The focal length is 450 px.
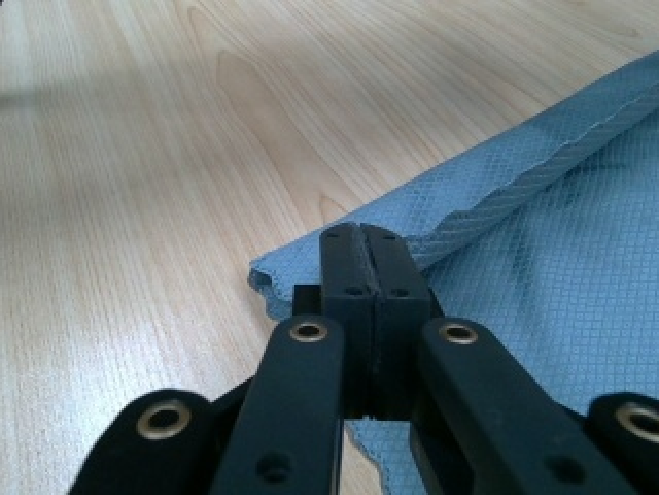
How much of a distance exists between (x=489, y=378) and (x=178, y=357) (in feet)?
0.377

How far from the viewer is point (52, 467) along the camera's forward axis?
0.425 ft

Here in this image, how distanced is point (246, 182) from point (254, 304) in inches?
2.44

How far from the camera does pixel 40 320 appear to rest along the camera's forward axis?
6.22 inches

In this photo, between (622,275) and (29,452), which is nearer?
(29,452)

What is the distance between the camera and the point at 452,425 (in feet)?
0.207

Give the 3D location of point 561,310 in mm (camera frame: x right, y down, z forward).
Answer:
(81, 22, 158)

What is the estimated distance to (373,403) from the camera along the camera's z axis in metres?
0.084

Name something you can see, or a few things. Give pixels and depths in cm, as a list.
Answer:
- bench (143,155): 20.8 cm
- cloth (606,269): 16.9 cm

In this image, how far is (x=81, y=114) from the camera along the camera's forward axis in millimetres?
226

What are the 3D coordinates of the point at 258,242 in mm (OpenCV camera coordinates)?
(-28, -2, 178)

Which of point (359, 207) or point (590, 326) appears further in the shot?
point (359, 207)

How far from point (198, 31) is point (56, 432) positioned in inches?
9.19

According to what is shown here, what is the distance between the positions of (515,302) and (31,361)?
0.170 metres

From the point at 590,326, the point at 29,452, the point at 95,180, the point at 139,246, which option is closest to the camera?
the point at 29,452

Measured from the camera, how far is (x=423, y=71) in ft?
0.806

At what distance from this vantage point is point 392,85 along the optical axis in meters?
0.238

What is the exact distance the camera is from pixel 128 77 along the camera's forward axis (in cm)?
24.5
